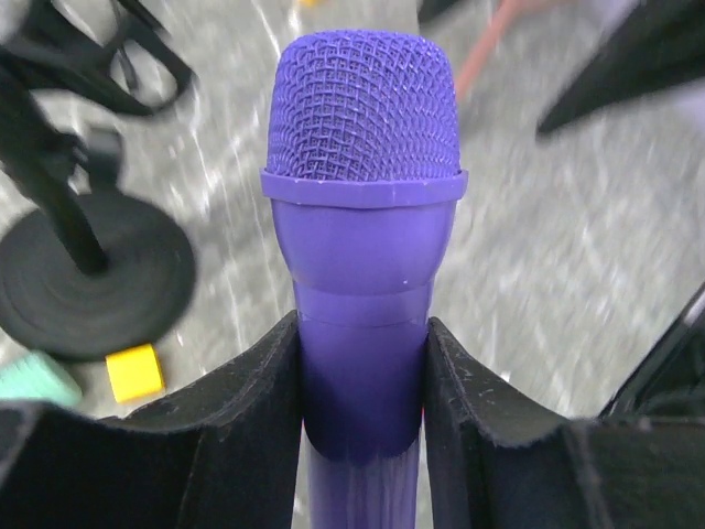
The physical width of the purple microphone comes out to 38 millimeters.
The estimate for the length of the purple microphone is 103 millimeters.
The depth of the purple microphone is 93 millimeters.
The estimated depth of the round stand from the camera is 280 millimeters.
